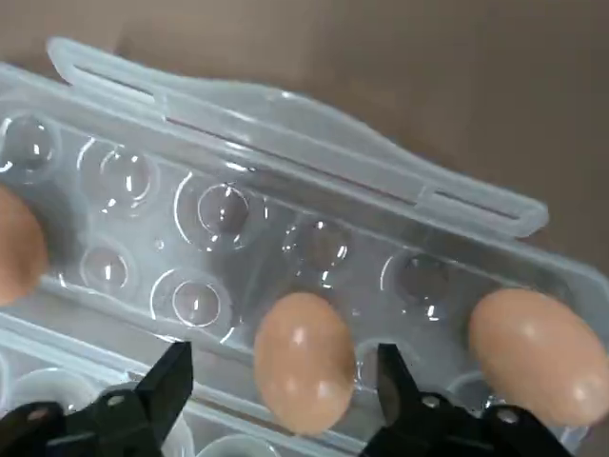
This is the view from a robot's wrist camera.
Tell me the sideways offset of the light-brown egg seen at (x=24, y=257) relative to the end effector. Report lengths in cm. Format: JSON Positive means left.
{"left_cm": 11.0}
